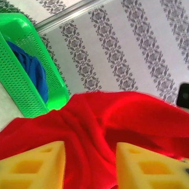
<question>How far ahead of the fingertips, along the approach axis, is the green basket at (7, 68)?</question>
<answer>363 mm</answer>
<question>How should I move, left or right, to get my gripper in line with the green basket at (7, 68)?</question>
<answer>Left</answer>
